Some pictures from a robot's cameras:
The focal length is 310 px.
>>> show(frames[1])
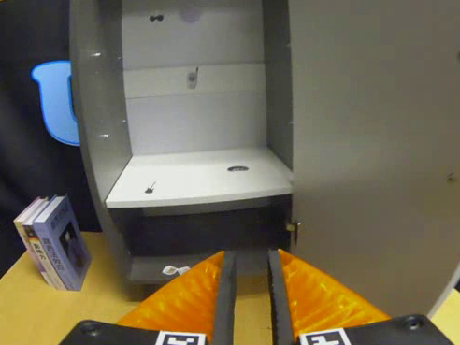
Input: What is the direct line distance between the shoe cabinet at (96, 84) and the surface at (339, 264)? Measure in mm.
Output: 491 millimeters.
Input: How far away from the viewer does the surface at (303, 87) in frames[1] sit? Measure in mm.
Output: 402 millimeters.
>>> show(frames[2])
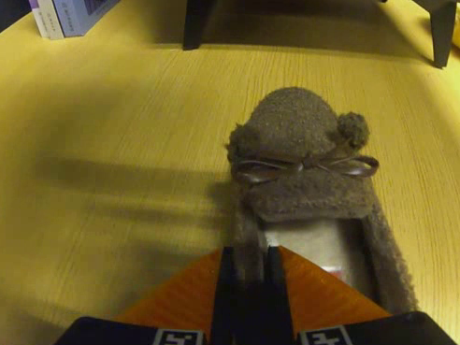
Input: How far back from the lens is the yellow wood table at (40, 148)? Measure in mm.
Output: 257 millimeters.
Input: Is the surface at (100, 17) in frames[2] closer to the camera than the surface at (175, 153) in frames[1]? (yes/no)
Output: Yes.
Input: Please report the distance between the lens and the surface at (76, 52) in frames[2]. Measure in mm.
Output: 349 millimeters.
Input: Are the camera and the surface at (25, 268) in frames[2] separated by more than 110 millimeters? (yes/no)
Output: Yes.
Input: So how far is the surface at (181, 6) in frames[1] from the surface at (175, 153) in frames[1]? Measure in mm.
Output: 402 millimeters.
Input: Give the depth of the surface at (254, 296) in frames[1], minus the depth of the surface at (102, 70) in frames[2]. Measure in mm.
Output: 305 millimeters.
